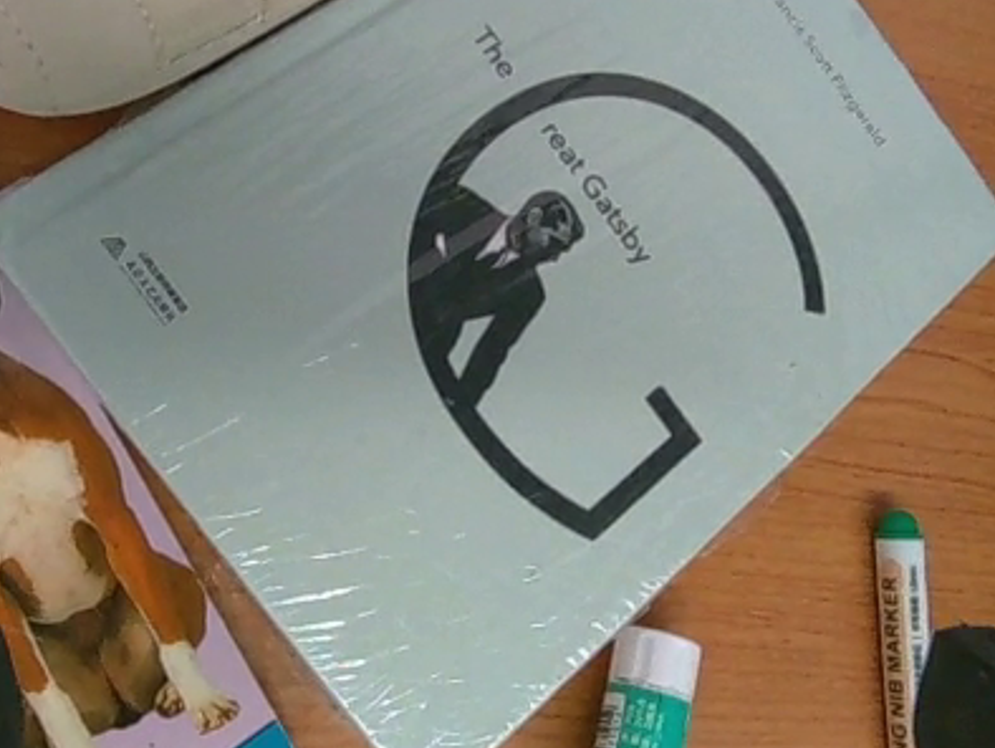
> Relative to the gripper, how far over to the left or right is the pale book at (521, 301)?
right 0.012 meters
> What distance separates the pale book at (521, 301) from the camera?
0.221 meters
